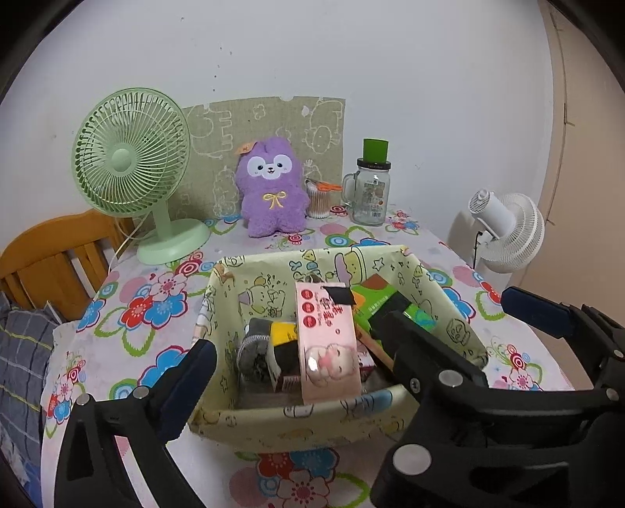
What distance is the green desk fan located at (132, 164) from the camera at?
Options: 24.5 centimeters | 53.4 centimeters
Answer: 24.5 centimeters
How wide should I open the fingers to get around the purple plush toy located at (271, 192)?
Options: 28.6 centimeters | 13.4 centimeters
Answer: 13.4 centimeters
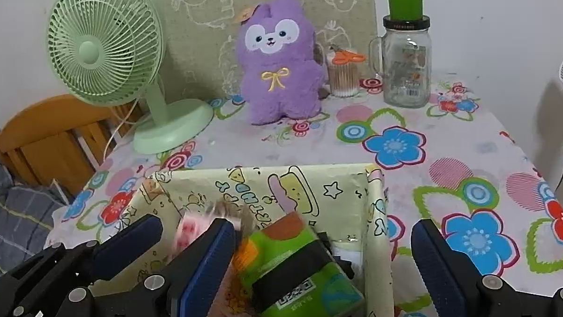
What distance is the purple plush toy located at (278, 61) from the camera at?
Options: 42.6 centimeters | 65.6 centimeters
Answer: 42.6 centimeters
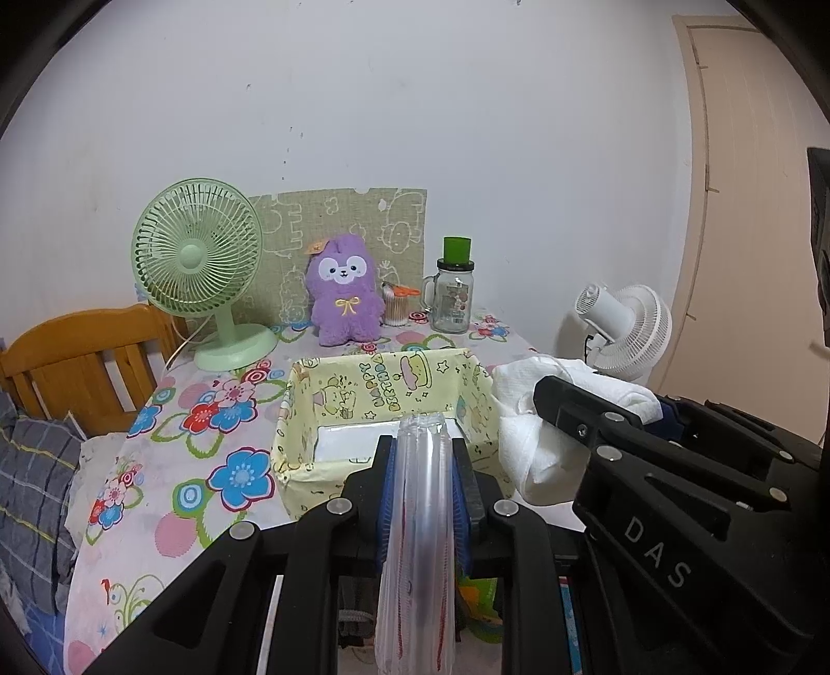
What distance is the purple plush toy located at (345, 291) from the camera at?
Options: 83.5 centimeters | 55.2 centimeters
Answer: 55.2 centimeters
